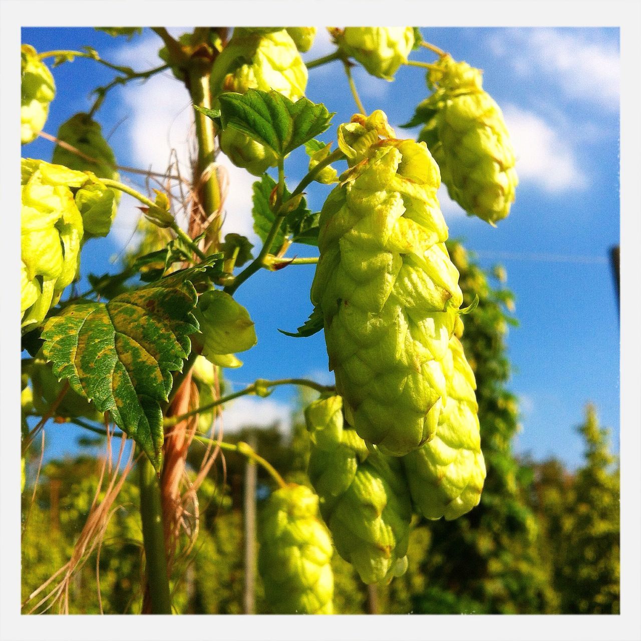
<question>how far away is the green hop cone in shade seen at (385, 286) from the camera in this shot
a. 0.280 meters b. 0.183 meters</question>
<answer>b</answer>
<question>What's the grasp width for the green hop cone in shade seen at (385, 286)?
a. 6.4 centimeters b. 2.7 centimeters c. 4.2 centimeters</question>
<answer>b</answer>
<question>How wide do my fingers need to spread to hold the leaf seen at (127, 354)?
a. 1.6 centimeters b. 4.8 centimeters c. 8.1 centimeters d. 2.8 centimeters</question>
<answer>d</answer>
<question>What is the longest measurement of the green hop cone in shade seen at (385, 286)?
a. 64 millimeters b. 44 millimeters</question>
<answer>a</answer>
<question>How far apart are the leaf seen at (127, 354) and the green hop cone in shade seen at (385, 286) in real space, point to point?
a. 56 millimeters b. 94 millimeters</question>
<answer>a</answer>
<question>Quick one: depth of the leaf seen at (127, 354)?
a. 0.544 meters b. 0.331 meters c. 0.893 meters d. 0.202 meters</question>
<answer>d</answer>
